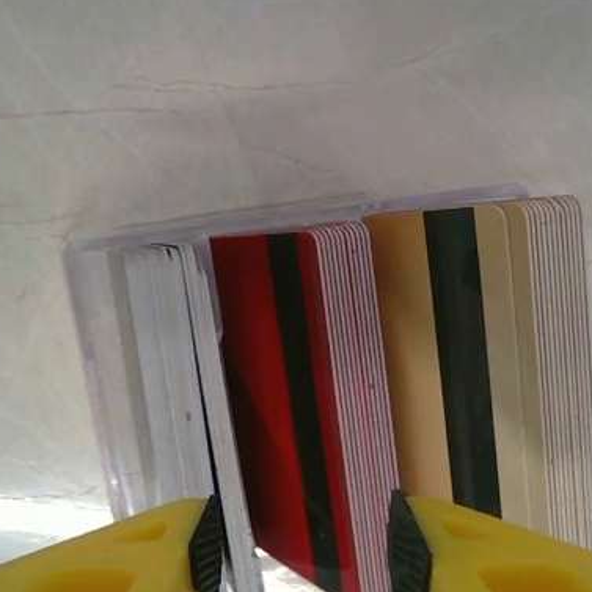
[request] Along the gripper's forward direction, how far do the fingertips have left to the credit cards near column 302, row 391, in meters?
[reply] 0.040 meters
